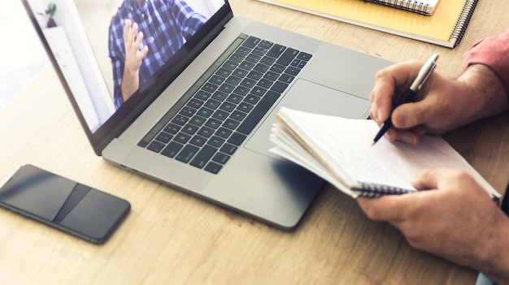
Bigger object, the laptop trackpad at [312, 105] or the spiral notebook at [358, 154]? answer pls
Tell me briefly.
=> The spiral notebook.
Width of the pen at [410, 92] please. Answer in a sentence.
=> That'd be about 1.0 cm.
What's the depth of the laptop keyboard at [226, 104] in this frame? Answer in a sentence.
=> It's about 106.1 cm away.
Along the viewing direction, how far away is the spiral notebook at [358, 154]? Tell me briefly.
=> About 93.4 cm from the camera.
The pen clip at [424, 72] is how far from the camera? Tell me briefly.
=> Around 95.9 cm.
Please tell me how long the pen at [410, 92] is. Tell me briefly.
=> Best guess, 12.6 cm.
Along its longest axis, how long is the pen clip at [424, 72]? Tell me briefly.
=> Looks like 4.9 cm.
